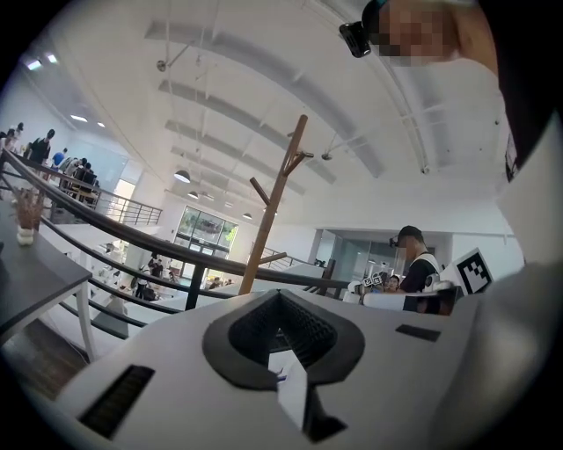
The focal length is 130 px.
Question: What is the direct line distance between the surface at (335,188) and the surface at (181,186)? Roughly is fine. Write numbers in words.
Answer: Six hundred fifty-five centimetres

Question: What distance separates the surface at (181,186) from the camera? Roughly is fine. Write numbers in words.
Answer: Five hundred twenty-five centimetres

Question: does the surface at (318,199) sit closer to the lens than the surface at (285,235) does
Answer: Yes

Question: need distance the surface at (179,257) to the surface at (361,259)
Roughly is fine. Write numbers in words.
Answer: Five hundred fifty-seven centimetres

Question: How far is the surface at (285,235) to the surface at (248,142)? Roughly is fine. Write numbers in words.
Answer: Three hundred seventy-four centimetres

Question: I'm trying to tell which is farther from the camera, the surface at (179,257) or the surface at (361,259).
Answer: The surface at (361,259)

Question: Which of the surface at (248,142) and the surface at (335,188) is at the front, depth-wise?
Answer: The surface at (248,142)

